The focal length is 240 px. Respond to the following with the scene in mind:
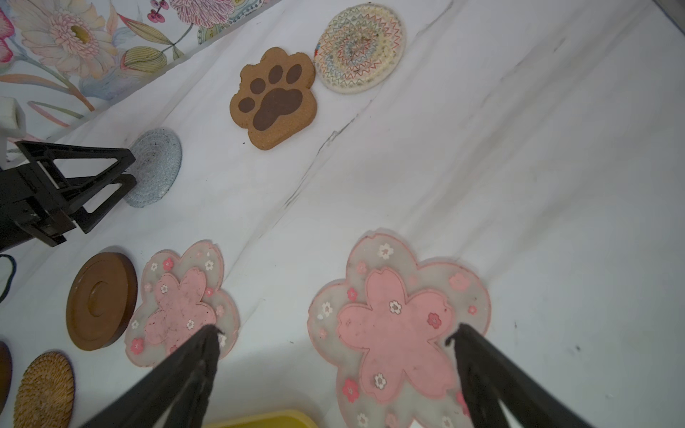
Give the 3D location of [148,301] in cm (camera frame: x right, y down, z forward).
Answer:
(-22.3, 11.2, 28.8)

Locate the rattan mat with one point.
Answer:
(45, 389)

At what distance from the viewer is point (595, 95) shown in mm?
197

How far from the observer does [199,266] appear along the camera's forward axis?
277 mm

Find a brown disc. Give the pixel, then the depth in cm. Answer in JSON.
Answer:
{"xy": [100, 300], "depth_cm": 30.6}

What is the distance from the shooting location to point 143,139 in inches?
13.93

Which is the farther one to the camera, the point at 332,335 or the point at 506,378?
the point at 332,335

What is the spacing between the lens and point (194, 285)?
273 mm

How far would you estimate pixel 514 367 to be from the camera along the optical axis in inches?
2.72

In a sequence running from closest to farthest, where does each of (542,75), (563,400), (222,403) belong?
1. (563,400)
2. (542,75)
3. (222,403)

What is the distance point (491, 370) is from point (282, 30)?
1.234 feet

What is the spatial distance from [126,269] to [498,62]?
46.7cm

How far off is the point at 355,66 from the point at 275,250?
0.21 m

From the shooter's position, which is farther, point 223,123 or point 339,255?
point 223,123

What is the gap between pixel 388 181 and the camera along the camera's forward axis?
234 mm

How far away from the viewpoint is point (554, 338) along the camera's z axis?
0.17 m

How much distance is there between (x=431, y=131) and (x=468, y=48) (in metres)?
0.09

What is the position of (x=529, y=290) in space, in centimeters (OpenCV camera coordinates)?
(15.0, 6.3, 18.3)

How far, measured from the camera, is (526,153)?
203 mm
